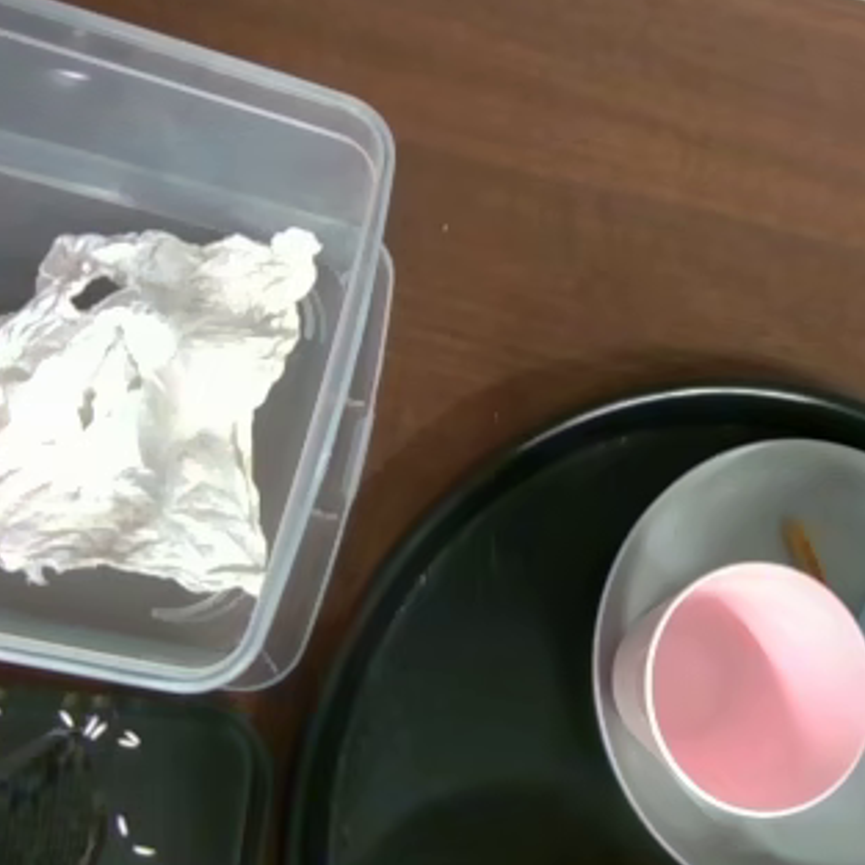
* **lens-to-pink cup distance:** 296 mm
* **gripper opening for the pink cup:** 77 mm
